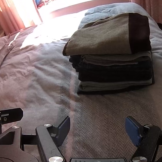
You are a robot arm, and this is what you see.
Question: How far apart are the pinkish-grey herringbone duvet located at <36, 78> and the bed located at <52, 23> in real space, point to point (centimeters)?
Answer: around 68.1 cm

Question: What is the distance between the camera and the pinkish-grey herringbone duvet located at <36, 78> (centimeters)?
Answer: around 77.0 cm

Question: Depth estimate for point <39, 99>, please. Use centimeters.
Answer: around 65.8 cm

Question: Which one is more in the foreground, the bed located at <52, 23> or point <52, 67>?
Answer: point <52, 67>

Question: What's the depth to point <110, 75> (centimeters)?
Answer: around 49.8 cm

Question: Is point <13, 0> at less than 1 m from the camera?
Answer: no

